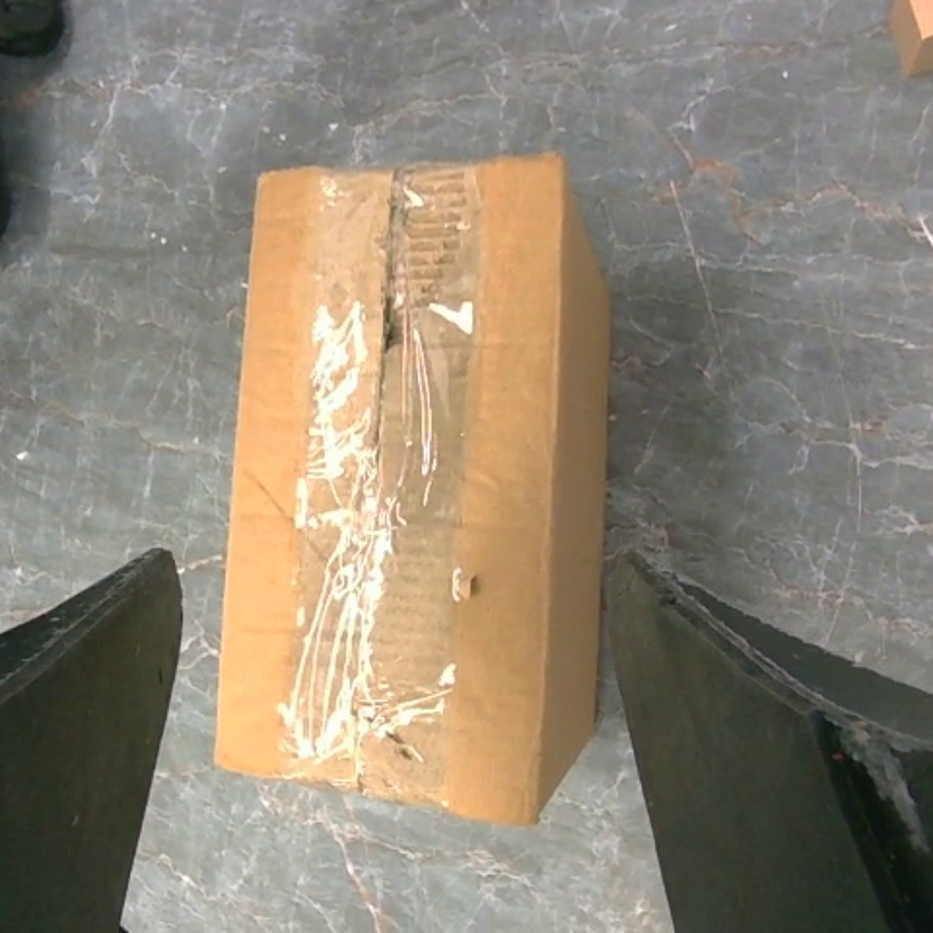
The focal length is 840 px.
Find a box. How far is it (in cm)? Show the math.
Location: (420, 436)
Edge pixels: (401, 799), (436, 167)
Apparent size = √((436 − 401)² + (799 − 167)²) = 633 px
Actual size ≈ 17.2 cm
Distance = focal length × actual size / apparent size = 840 × 17.2 / 633 = 22.8 cm
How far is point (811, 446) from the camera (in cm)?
30.5
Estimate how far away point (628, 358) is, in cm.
33.1
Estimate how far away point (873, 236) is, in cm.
30.7
